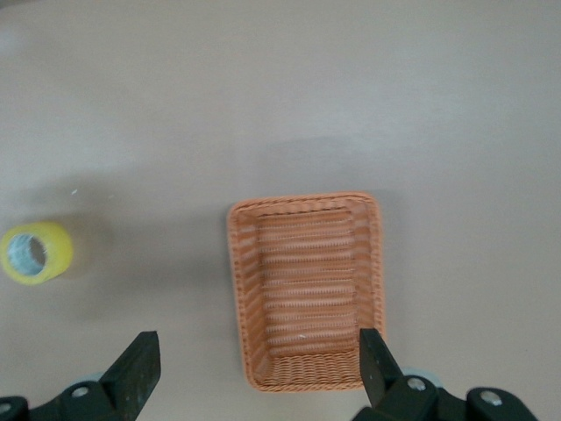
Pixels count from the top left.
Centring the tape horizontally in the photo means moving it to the right.
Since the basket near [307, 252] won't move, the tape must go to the right in the image to meet it.
